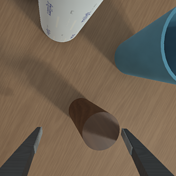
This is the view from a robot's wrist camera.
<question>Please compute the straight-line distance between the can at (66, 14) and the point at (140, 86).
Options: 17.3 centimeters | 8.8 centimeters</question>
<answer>17.3 centimeters</answer>
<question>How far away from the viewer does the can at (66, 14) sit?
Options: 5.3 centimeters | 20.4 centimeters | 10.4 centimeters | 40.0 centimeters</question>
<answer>10.4 centimeters</answer>
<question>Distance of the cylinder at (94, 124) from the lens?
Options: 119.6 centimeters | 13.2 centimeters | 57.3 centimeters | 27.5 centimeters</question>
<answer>13.2 centimeters</answer>
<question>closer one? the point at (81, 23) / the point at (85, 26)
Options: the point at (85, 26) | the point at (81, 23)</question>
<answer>the point at (81, 23)</answer>
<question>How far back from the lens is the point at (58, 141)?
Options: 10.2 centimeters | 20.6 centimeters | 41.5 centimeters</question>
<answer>20.6 centimeters</answer>
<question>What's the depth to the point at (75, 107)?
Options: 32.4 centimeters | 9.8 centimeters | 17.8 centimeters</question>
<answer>17.8 centimeters</answer>
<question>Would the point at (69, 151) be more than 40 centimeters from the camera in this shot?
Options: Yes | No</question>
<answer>No</answer>
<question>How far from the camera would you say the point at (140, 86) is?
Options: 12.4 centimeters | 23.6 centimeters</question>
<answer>23.6 centimeters</answer>
